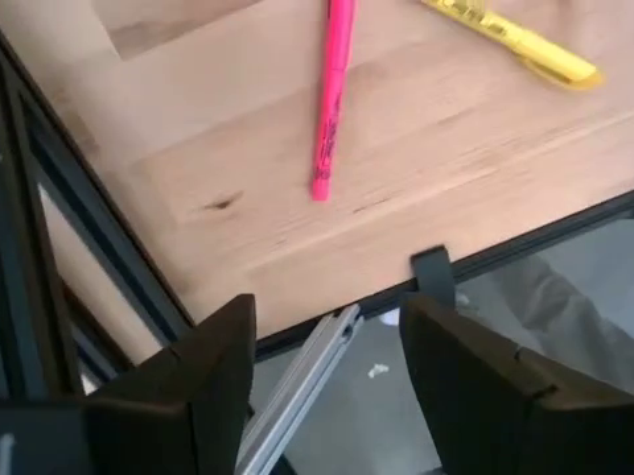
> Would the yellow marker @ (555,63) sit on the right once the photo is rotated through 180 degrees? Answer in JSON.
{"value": "no"}
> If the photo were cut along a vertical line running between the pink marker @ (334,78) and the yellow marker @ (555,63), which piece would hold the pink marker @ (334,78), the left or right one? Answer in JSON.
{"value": "left"}
